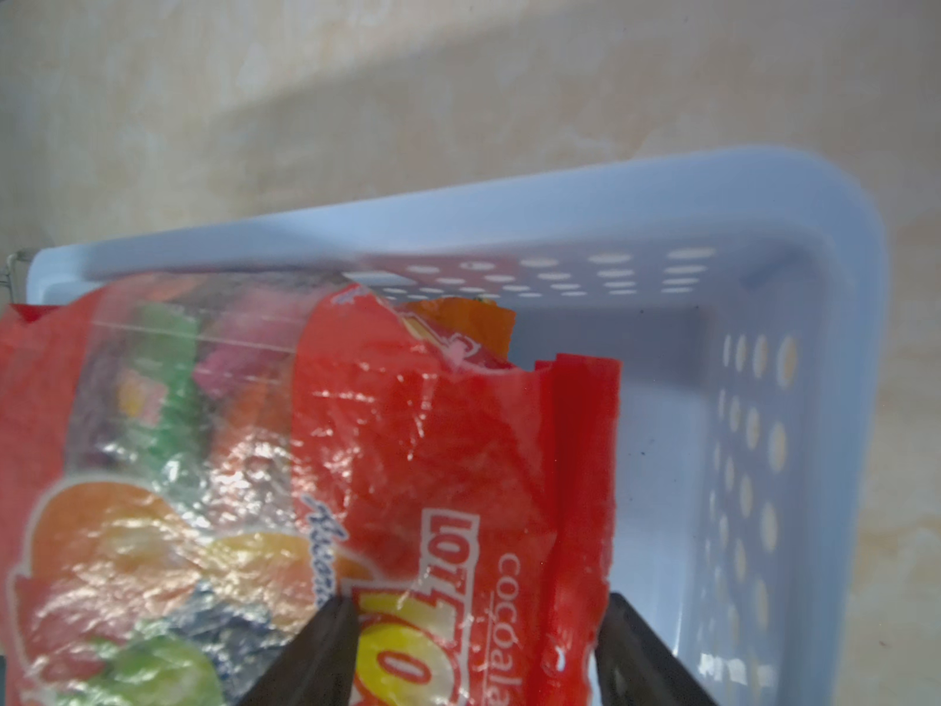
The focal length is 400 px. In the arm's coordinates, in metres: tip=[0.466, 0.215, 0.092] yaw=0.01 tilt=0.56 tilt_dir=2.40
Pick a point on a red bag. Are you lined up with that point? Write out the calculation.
Red bag: at (407, 458)
Where the gripper would land: (478, 602)
Gap right in the image ≈ -0.009 m
Gap up in the image ≈ 0.036 m
Image right, in the arm's axes = (cos(yaw), sin(yaw)) = (cos(0.01), sin(0.01)) = (1.000, 0.010)
Image up, in the arm's axes = (-sin(yaw), cos(yaw)) = (-0.010, 1.000)
Move = gap right × image right + gap up × image up = -0.009 × (1.000, 0.010) + 0.036 × (-0.010, 1.000) = (-0.009, 0.036) m
New position = tip + move = (0.466, 0.215) + (-0.009, 0.036) = (0.457, 0.251) m
Length of the move = √((-0.009)² + 0.036²) = 0.037 m
Lined up (within 0.02 m)? 0.037 ≥ 0.02, so no
